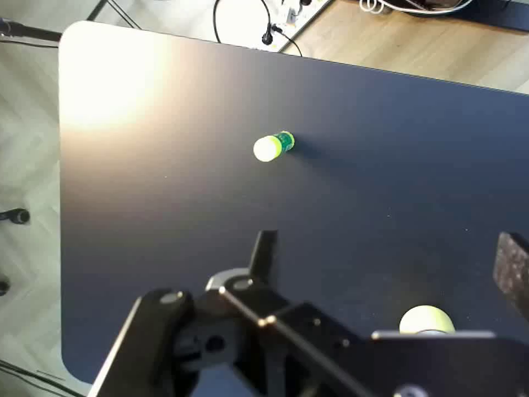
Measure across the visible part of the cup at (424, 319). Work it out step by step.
Actual size ≈ 8.0 cm
Edge pixels: (400, 319), (451, 319)
Apparent size = 451 − 400 = 51 px
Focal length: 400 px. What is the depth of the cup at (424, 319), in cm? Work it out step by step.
Depth = focal length × actual size ÷ apparent size = 400 × 8.0 ÷ 51 = 62.7 cm
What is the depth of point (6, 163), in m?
1.792
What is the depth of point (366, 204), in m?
0.649
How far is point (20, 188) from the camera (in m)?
1.813
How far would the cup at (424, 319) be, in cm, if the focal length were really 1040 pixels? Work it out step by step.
Depth = focal length × actual size ÷ apparent size = 1040 × 8.0 ÷ 51 = 163.1 cm
